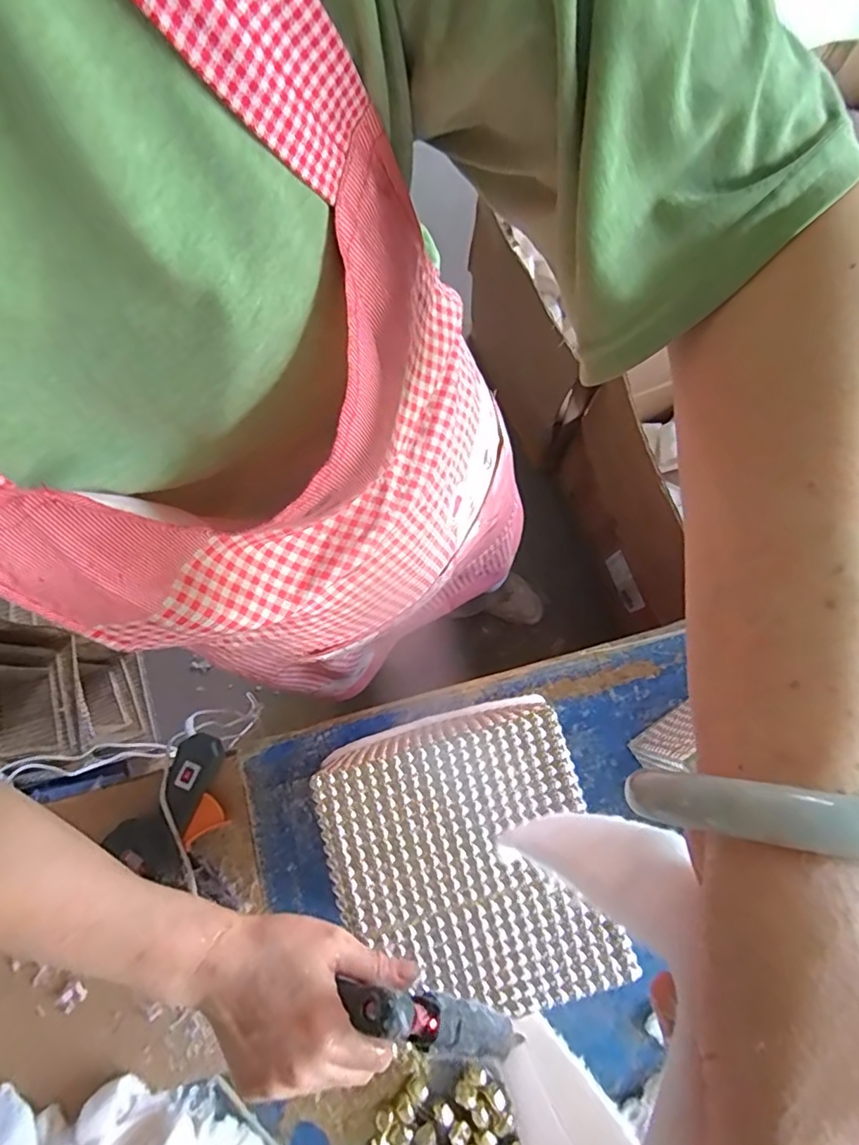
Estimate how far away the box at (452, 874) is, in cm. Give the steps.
Edge pixels: (424, 717), (524, 1016)
Actual size ≈ 26.4 cm
Size in pixels = √((524 − 424)² + (1016 − 717)²) = 315 px
Focal length ≈ 560 px
Depth = focal length × actual size ÷ size in pixels = 560 × 26.4 ÷ 315 = 46.9 cm
